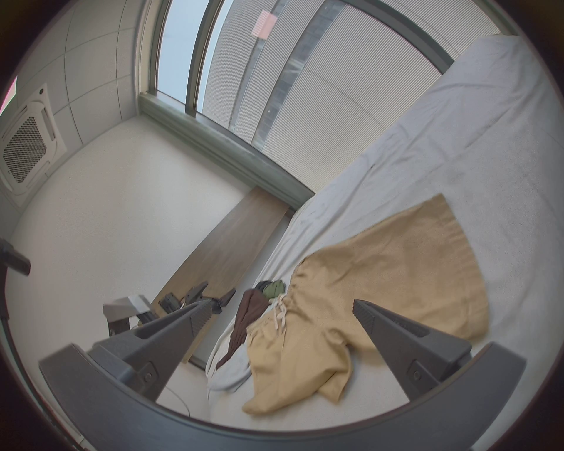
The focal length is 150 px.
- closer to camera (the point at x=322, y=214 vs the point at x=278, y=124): the point at x=322, y=214
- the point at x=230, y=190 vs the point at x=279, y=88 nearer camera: the point at x=279, y=88
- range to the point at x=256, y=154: 1.292 m
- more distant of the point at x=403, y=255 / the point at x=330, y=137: the point at x=330, y=137
